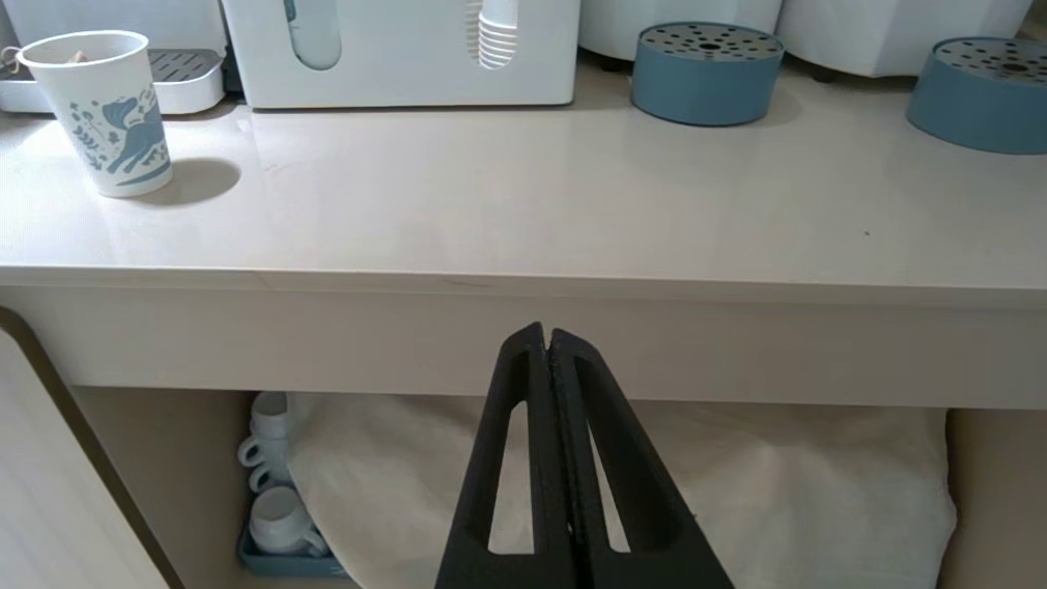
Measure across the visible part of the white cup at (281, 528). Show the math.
True span ≈ 7.7 cm
Endpoints: (261, 494), (296, 553)
Span in the image = √((296 − 261)² + (553 − 494)²) = 69 px
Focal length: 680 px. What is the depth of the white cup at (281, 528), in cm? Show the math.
Distance from the camera = focal length × true span / span in the image = 680 × 7.7 / 69 = 75.9 cm
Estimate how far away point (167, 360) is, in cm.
44.9
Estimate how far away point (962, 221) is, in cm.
43.2
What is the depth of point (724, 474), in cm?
65.9
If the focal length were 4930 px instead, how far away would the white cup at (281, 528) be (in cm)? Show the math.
Distance from the camera = focal length × true span / span in the image = 4930 × 7.7 / 69 = 550.2 cm
